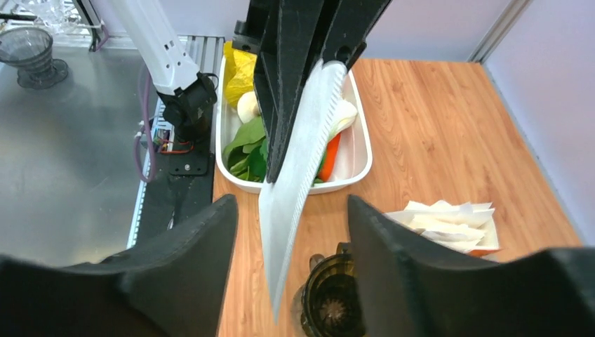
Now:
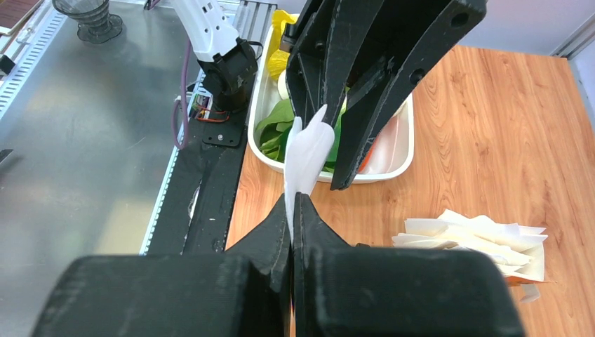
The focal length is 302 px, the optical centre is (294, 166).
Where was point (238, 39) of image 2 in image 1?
[198, 74]
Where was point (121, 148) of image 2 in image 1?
[82, 192]
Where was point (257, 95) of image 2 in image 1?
[219, 122]
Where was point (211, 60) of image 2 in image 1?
[172, 93]
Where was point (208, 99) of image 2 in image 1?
[168, 132]
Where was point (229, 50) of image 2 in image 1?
[190, 85]
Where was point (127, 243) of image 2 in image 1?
hidden
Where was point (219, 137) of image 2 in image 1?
[186, 167]
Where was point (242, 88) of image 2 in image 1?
[203, 118]
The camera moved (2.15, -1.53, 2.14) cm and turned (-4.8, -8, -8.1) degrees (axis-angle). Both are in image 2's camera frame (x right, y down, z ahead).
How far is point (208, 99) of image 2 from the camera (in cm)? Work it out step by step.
Match in image 1: (168, 132)
Lens distortion: small
With the camera's turn undone = (168, 132) rotated by (4.8, 8, 8.1) degrees = (221, 94)
Disparity in x = 221 − 208 = 13 px
Pixels from centre = 221 − 294 = -73 px
Depth = (focal length × move right − pixels from centre × move ahead) / disparity = (302 × 2.15 − (-73) × 2.14) / 13 = (649.3 − (-156.22)) / 13 = 805.52 / 13 = 62.0 cm
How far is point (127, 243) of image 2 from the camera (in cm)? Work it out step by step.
Match in image 1: hidden, so can't triangulate
Estimated depth ≈ 48.1 cm
